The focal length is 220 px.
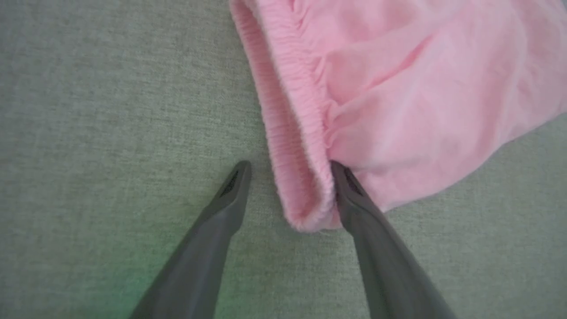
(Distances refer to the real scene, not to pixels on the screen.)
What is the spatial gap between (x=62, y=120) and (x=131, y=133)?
2.7cm

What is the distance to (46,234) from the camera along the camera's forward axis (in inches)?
2.94

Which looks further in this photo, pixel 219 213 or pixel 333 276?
pixel 333 276

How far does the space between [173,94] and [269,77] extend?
43 mm

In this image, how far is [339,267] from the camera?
98mm

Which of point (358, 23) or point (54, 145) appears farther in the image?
point (358, 23)

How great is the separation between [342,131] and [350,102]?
1.4 centimetres

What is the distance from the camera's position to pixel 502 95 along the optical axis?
0.127 m

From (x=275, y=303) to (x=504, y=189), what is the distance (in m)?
0.155

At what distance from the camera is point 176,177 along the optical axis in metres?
0.088

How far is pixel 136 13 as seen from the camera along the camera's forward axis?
0.096m

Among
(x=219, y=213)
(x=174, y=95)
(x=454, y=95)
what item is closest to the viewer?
(x=219, y=213)

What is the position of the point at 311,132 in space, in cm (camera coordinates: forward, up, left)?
(9.4, 0.8, -1.3)

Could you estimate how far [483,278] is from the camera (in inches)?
4.59

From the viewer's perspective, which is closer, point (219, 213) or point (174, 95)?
point (219, 213)

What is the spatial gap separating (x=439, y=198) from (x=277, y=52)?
4.52 inches

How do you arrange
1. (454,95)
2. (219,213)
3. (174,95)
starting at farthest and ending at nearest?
(454,95) → (174,95) → (219,213)

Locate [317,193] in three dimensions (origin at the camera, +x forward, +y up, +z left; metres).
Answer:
(0.092, -0.018, -0.015)

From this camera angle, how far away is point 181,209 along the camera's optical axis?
0.285 ft

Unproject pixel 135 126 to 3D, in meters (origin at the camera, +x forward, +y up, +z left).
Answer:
(0.088, 0.010, 0.060)

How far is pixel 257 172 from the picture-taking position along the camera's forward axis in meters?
0.096

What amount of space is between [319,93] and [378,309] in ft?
0.276

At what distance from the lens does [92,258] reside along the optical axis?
77 mm
